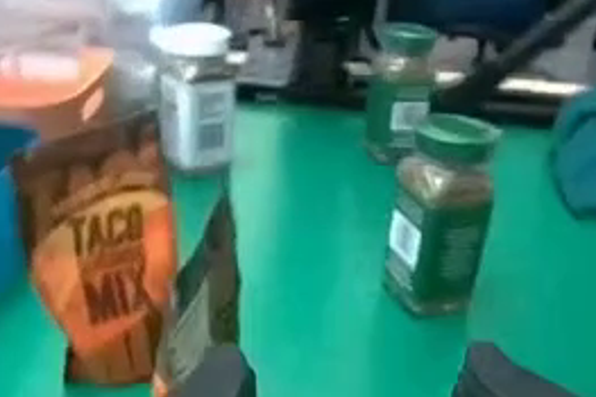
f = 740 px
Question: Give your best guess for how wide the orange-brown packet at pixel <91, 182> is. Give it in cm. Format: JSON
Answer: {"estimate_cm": 6.4}

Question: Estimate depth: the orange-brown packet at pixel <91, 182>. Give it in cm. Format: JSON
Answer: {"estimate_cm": 30.6}

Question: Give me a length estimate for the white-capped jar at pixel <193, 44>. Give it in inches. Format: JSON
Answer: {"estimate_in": 4.2}

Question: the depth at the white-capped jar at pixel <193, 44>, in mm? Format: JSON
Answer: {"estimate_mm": 527}

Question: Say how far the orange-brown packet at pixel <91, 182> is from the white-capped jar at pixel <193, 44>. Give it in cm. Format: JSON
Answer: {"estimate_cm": 25.3}

